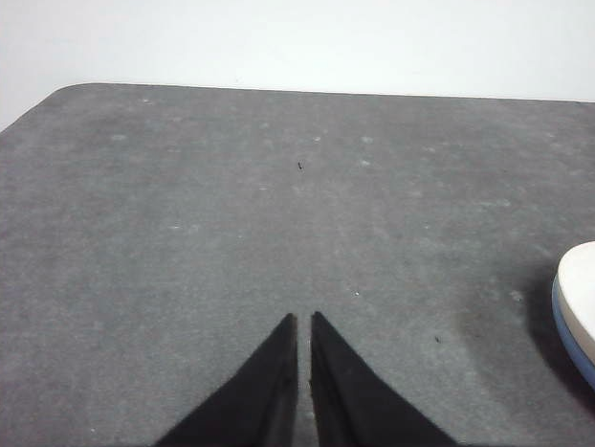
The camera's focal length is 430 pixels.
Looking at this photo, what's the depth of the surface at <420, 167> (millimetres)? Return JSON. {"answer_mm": 498}
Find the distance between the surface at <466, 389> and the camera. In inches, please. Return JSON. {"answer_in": 9.8}
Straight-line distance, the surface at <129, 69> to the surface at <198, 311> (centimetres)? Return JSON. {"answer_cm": 52.3}
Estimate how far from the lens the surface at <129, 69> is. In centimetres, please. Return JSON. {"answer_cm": 67.6}
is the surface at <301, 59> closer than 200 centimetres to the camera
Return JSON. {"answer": true}
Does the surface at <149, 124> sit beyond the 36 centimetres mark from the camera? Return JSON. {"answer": true}
